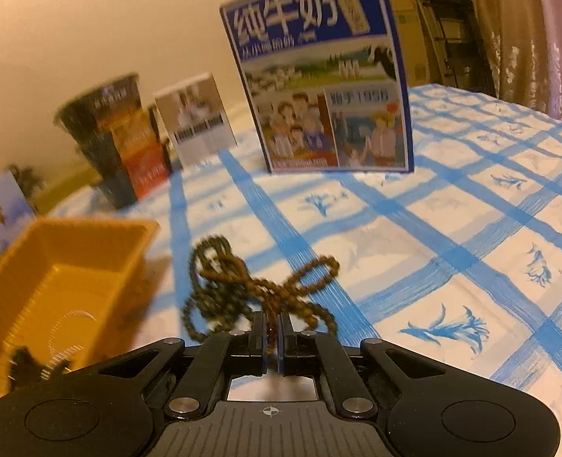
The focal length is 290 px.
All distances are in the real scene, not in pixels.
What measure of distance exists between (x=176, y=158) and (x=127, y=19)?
0.818 metres

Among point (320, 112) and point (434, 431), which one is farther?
point (320, 112)

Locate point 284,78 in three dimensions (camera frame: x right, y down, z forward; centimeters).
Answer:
(0.6, -20.9, 37.4)

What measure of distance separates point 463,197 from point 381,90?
165 mm

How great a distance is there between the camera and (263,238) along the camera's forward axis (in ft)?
1.090

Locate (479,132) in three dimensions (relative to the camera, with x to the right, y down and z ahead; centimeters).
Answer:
(38.1, -19.0, 45.2)

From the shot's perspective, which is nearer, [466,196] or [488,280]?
[488,280]

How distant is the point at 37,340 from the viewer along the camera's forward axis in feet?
0.785

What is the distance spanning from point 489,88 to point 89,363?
205.6 cm

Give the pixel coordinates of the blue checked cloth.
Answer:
(448, 228)

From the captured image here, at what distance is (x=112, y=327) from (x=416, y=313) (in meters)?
0.271

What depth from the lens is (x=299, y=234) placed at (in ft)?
1.053

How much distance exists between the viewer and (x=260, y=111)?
42.2 centimetres

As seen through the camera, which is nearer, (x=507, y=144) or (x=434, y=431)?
(x=434, y=431)

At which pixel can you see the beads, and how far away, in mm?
(254,291), 242 mm

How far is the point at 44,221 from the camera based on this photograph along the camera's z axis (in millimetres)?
309

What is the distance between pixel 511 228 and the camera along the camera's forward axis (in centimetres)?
23.8

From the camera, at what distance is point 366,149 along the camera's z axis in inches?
15.34

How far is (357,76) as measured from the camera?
1.098 ft
